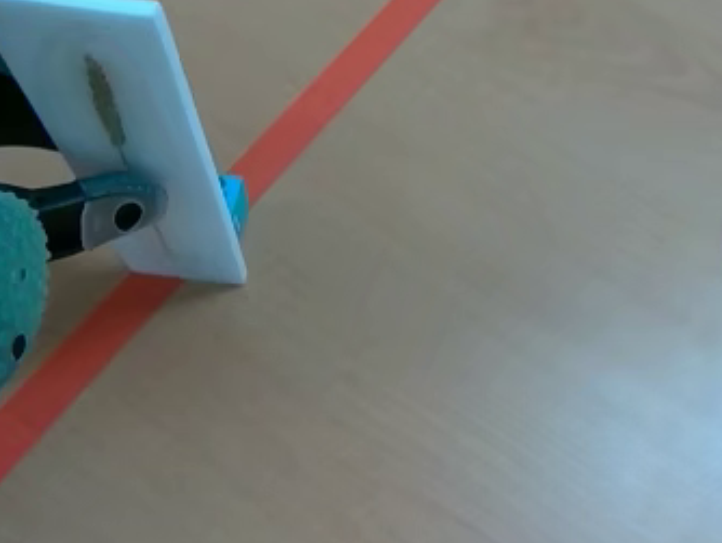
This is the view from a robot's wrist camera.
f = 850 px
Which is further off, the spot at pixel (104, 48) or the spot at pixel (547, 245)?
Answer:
the spot at pixel (547, 245)
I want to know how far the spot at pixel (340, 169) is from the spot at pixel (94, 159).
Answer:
around 11.3 centimeters
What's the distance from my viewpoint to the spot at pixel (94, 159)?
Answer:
around 28.1 centimeters
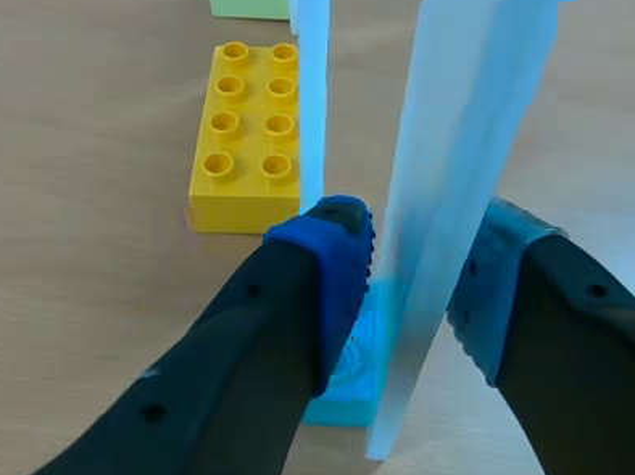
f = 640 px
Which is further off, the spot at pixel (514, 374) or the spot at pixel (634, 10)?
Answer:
the spot at pixel (634, 10)
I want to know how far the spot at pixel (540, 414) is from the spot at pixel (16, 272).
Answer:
around 14.9 centimeters
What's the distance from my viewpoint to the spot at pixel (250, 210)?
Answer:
around 18.0 centimeters
